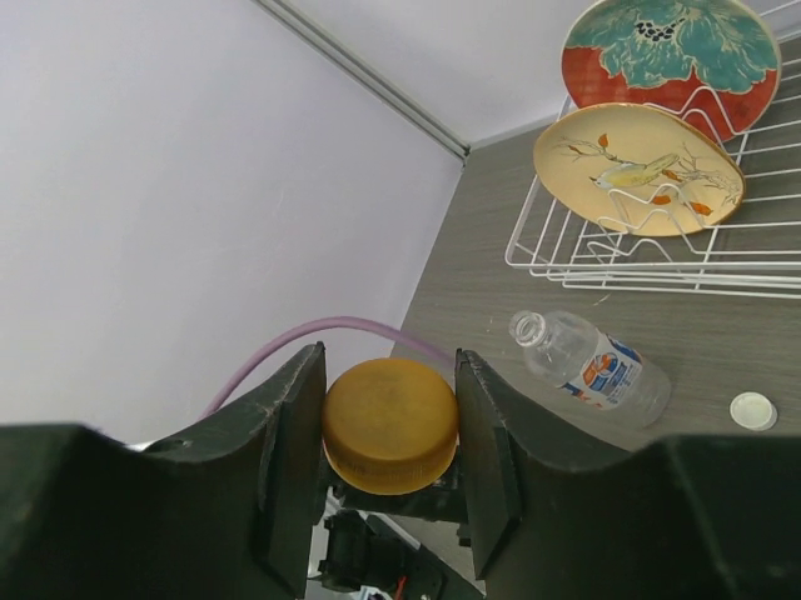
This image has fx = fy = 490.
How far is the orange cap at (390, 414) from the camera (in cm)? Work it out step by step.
Real size ≈ 3.8 cm
Edges: (390, 358), (390, 495)
Apparent size = 495 - 358 = 137 px
Depth = focal length · real size / apparent size = 490 · 3.8 / 137 = 13.6 cm
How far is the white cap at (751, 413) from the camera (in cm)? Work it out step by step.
Real size ≈ 3.1 cm
Edges: (740, 425), (767, 398)
Apparent size = √((767 - 740)² + (425 - 398)²) = 38 px
Depth = focal length · real size / apparent size = 490 · 3.1 / 38 = 40.0 cm
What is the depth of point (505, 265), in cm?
77.7
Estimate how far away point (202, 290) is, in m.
0.83
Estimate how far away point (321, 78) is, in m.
0.92
